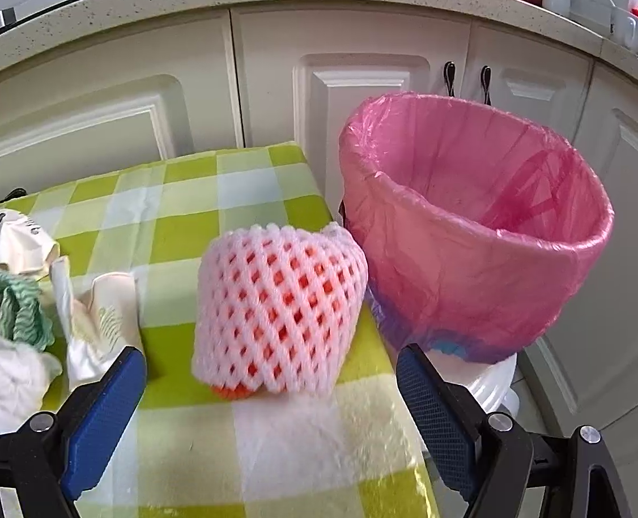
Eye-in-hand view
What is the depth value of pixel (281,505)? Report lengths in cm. 13.8 cm
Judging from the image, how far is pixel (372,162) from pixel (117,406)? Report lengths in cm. 19.6 cm
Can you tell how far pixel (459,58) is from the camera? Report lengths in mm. 373 mm
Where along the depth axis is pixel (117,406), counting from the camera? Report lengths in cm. 8.2 cm
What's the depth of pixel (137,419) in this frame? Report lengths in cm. 16.1 cm
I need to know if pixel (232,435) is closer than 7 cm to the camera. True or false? False
